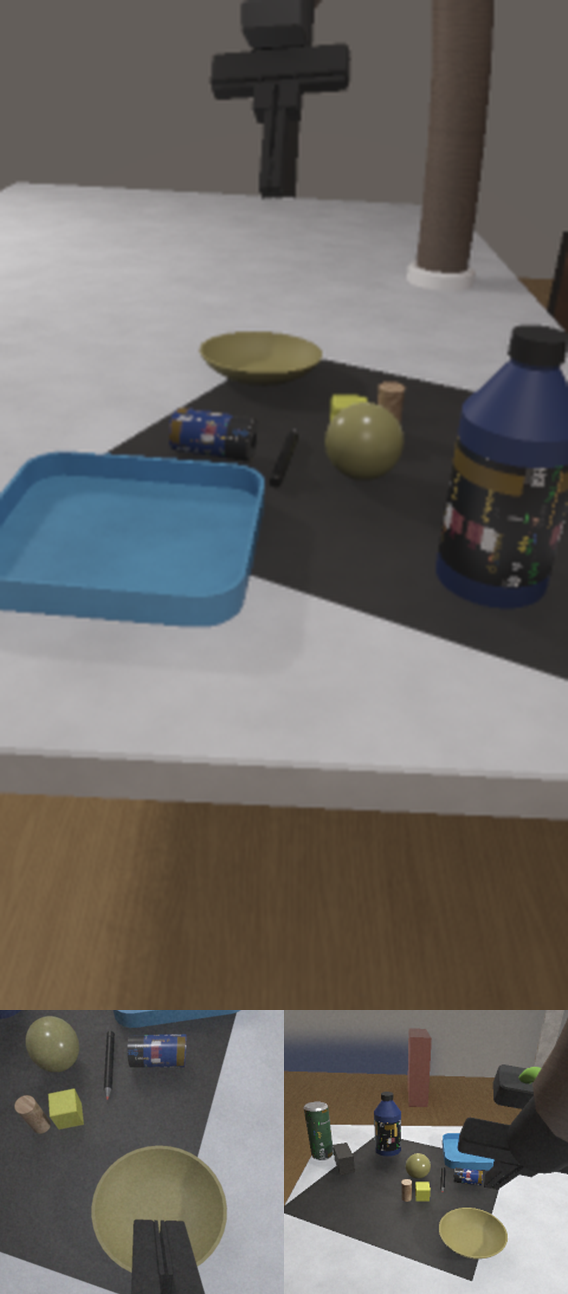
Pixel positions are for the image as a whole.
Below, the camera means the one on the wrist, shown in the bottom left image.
Operator: Would you say the pen at [109, 1063] is left or right of the gripper?
[A] left [B] right
Robot: [A]
Operator: In which lateral direction, left or right, does the block at [65, 1108] sit relative to the gripper?
[A] left [B] right
Robot: [A]
Operator: What planar nudge makes the fingers point straight at the ball at [52, 1044]?
[A] right by 95 mm, then down by 83 mm [B] right by 95 mm, then up by 83 mm [C] left by 95 mm, then up by 83 mm [D] left by 95 mm, then down by 83 mm
Robot: [C]
Operator: How far do the fingertips need to slide left or right to match up with the cylinder at [32, 1114]?
[A] left by 111 mm [B] right by 111 mm
Robot: [A]
Operator: Along the approach vector, what's the offset from the TCP to the battery at [157, 1050]?
[A] 235 mm [B] 53 mm [C] 112 mm
Robot: [A]
Operator: In the approach direction, what's the distance between the fingertips and the cylinder at [32, 1114]?
[A] 193 mm [B] 396 mm [C] 276 mm
Robot: [A]
